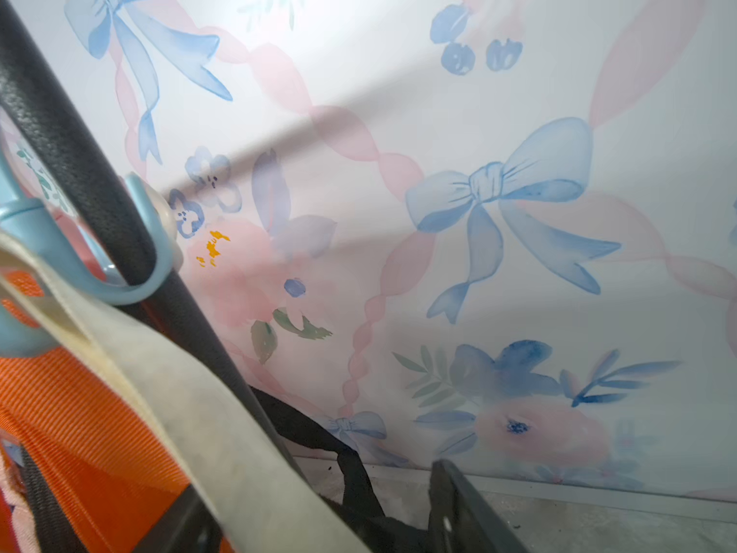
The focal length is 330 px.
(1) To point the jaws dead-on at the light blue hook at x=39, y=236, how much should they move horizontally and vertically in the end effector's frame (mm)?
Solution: Go 81 millimetres left and 61 millimetres up.
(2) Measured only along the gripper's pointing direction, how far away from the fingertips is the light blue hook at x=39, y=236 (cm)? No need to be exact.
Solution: The light blue hook at x=39, y=236 is 2 centimetres ahead.
